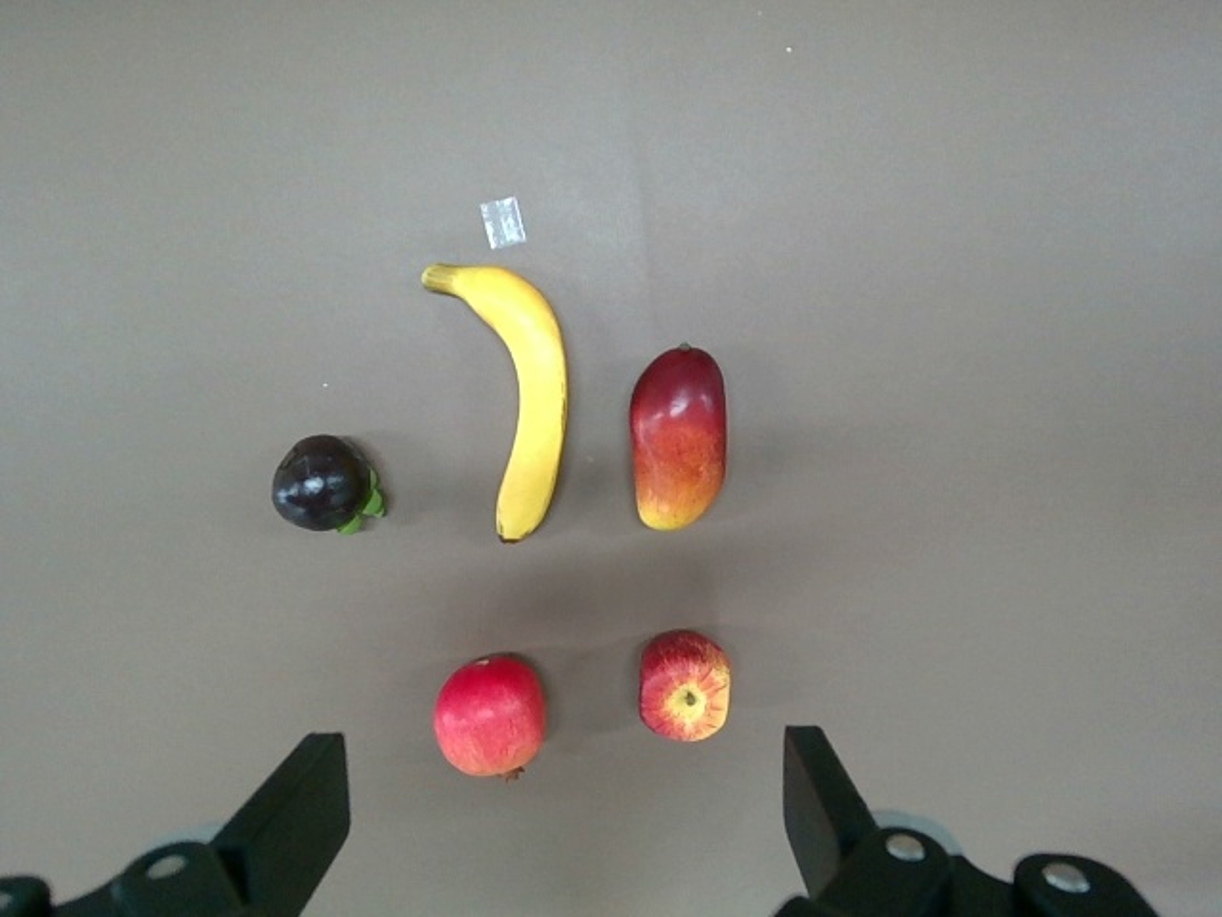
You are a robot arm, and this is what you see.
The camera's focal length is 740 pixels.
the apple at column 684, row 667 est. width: 6.0 centimetres
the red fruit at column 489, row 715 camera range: 48.6 centimetres
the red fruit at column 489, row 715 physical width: 7.4 centimetres
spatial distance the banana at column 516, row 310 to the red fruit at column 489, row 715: 26.4 centimetres
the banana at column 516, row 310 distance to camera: 46.7 centimetres
